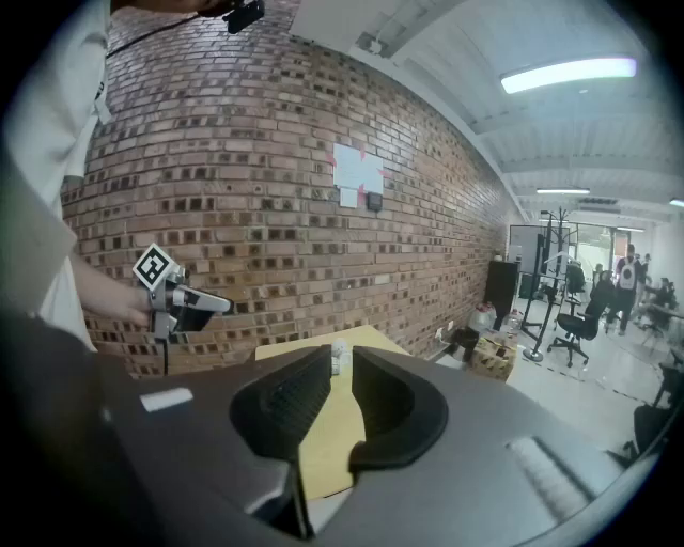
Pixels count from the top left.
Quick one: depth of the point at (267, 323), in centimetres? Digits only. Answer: 66.6
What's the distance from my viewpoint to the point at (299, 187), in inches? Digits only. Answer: 25.3
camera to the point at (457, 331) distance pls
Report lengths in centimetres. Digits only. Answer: 152.1
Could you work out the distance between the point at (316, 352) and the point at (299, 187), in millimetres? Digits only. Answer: 695
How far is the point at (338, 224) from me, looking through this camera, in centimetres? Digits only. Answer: 74.9
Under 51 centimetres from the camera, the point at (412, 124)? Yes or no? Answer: no
